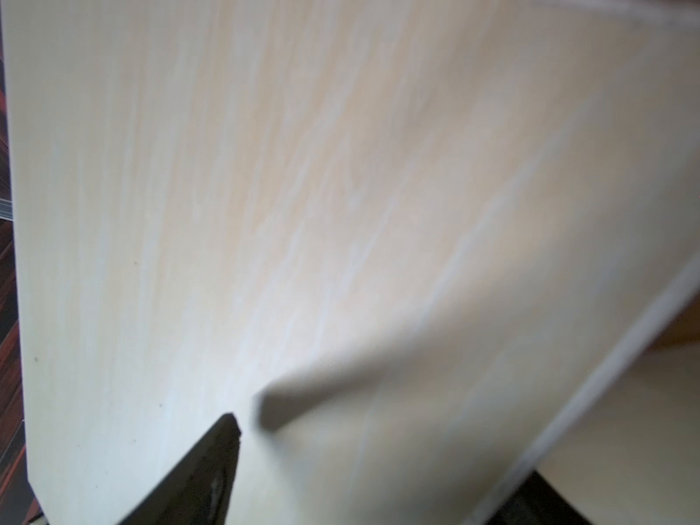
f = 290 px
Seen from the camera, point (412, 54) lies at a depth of 5.8 cm.
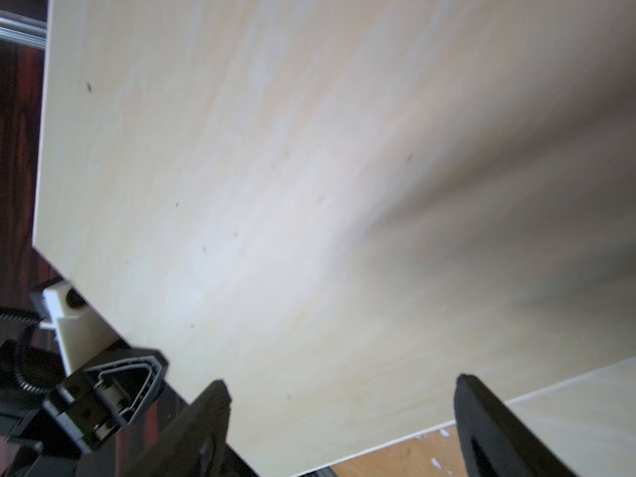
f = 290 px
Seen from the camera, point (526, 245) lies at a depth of 11.0 cm.
